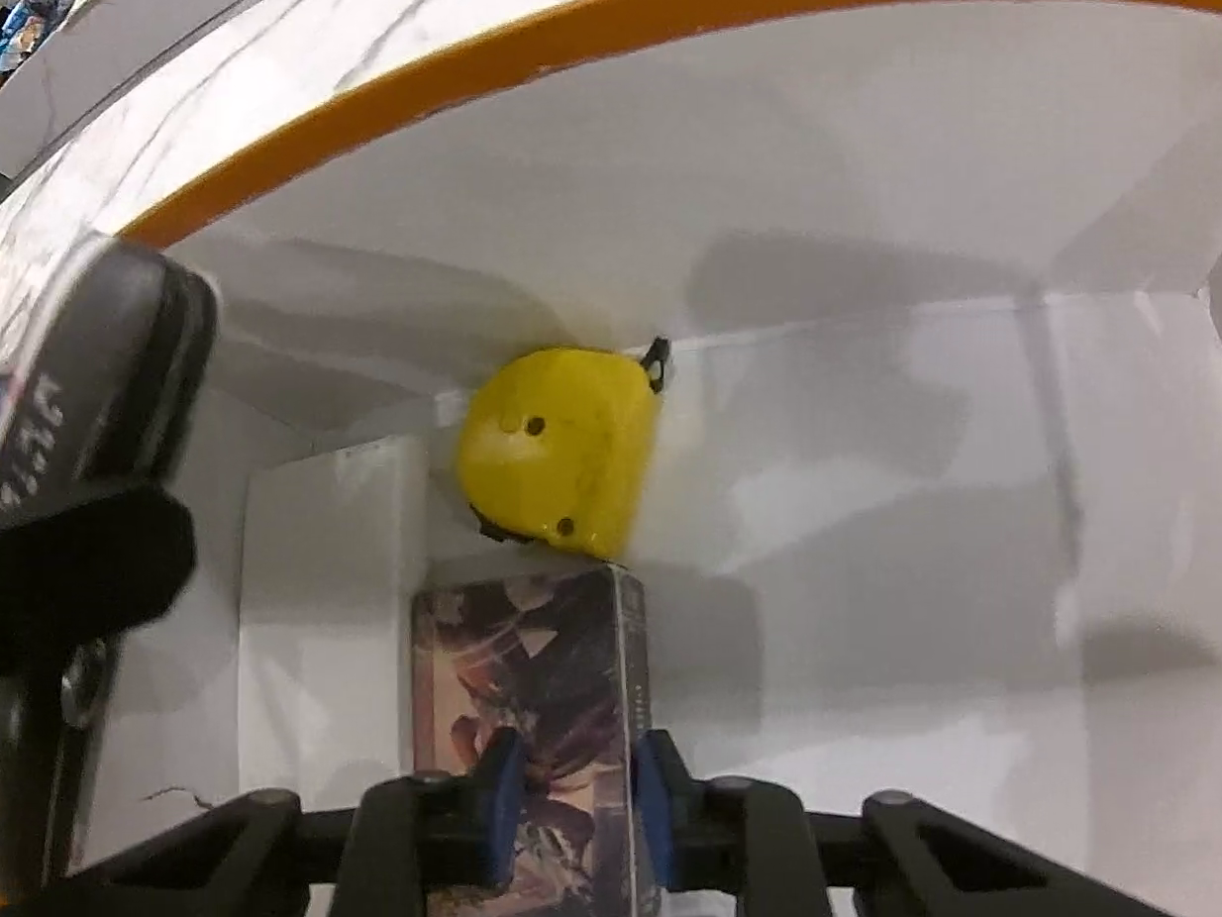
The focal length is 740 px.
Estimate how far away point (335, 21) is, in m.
0.334
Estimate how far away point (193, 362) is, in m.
0.076
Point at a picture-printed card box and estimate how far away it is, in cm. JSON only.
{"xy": [531, 668], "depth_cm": 17.4}
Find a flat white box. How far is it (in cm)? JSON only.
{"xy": [333, 599], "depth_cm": 19.5}
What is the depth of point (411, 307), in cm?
17.8
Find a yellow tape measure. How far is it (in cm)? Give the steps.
Position in the image: (560, 451)
Edges: (466, 414), (652, 453)
Span in the image = √((652 - 466)² + (453 - 414)²) = 190 px
Actual span ≈ 5.2 cm
Depth = focal length × actual span / span in the image = 740 × 5.2 / 190 = 20.3 cm
